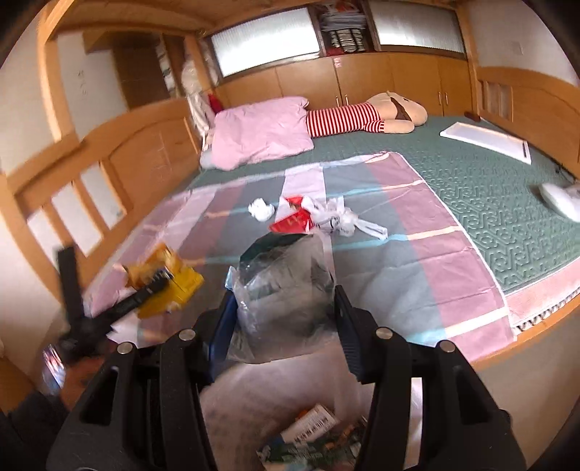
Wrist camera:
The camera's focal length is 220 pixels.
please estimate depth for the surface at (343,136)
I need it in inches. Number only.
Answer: 41.2
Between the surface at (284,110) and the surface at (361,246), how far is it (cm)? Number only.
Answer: 93.7
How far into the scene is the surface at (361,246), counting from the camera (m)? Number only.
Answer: 0.413
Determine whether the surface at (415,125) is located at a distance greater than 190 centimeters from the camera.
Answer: No
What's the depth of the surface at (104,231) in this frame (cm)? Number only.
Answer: 58.2
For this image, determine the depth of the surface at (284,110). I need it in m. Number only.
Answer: 1.041
